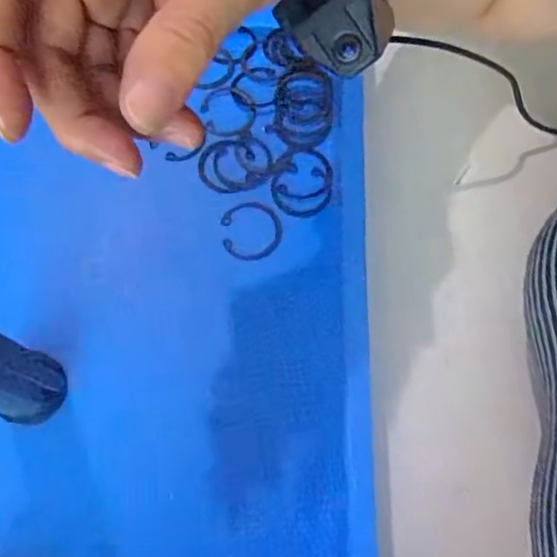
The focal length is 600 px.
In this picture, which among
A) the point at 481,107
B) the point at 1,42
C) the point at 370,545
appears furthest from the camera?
the point at 481,107

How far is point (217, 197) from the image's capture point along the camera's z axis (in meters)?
0.357

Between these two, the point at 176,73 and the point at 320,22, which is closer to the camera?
the point at 176,73

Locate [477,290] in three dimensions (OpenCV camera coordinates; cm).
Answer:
(11.0, 0.6, 33.7)

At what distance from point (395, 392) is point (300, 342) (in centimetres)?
5.8

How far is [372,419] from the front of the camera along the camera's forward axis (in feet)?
1.087

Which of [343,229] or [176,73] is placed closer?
[176,73]

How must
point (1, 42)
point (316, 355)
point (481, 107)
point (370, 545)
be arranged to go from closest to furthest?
point (1, 42), point (370, 545), point (316, 355), point (481, 107)

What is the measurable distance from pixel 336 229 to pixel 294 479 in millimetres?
140

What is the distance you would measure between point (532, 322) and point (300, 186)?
0.495ft

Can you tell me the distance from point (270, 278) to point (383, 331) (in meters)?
0.070

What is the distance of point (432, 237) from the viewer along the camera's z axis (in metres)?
0.346

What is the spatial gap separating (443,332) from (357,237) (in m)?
0.071

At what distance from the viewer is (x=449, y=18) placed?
0.354m

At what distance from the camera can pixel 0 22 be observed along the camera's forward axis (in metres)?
0.147

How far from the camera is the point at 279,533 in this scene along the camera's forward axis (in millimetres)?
308

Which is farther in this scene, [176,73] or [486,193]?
[486,193]

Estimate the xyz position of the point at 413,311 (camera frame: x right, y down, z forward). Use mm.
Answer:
(74, 18, 334)

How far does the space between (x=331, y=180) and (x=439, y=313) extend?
10.1 cm

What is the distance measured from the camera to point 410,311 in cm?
33.4

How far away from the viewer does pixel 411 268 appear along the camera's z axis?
13.34 inches

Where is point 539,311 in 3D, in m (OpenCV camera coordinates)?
(0.120, 0.015, 0.282)

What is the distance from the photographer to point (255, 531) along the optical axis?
30.8cm
